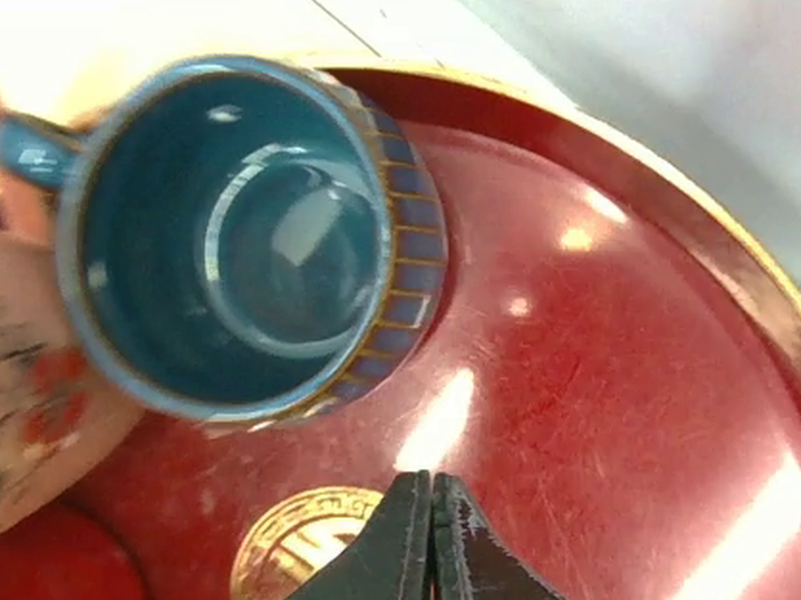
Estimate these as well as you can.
Query: Would pulling the blue cup to the right bring it closer to the centre of the photo?
Result: yes
Query: Suppose a camera move to centre the blue cup is too large. Which side of centre will the blue cup end up on, right or left?
Result: right
